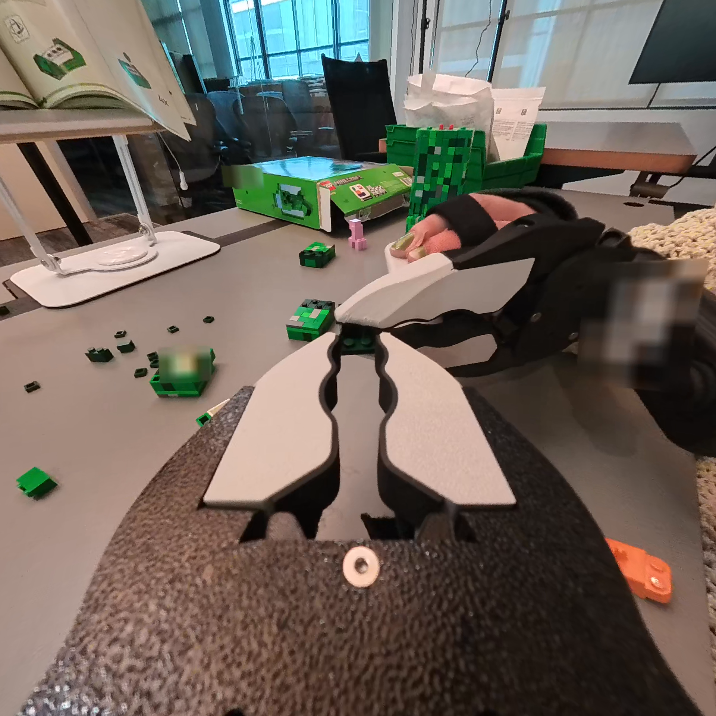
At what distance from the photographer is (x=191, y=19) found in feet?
14.751

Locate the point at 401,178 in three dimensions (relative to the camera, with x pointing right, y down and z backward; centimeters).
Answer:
(8.4, -34.7, -57.8)

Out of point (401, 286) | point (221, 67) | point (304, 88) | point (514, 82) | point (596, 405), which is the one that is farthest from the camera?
point (221, 67)

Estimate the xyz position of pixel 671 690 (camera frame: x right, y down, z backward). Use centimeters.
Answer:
(4.3, 4.5, -4.1)

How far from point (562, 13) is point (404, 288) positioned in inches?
176.91

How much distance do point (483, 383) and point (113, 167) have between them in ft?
14.342

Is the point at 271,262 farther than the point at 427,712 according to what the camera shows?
Yes

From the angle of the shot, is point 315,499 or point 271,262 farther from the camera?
point 271,262

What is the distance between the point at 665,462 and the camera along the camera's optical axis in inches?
7.16

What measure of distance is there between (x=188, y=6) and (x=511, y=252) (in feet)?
23.429

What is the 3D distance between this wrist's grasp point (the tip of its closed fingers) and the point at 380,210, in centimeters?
46.6

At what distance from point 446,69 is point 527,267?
4721 mm

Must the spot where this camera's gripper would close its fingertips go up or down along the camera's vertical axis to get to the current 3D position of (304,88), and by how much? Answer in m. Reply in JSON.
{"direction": "up", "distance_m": 3.075}

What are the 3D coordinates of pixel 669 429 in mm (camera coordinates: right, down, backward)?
(134, 31, -129)

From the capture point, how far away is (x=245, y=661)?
4.0 cm

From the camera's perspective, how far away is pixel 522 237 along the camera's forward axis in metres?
0.124

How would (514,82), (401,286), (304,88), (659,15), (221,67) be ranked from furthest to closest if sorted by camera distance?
(221,67) > (304,88) > (514,82) > (659,15) > (401,286)

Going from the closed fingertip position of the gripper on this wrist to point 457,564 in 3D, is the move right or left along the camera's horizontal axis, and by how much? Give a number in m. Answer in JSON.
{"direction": "right", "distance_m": 0.016}

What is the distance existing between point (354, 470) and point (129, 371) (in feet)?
0.697

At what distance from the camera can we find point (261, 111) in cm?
319.0

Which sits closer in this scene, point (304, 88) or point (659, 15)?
point (659, 15)

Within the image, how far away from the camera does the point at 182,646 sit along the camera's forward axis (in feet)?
0.135

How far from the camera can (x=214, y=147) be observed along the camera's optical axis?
2.692 metres

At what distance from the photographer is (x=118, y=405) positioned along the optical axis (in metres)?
0.225

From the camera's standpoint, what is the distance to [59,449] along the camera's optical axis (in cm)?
19.7

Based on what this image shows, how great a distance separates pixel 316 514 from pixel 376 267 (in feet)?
1.217

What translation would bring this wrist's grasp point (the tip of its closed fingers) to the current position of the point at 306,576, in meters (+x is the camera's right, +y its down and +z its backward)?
(-0.008, 0.044, 0.096)
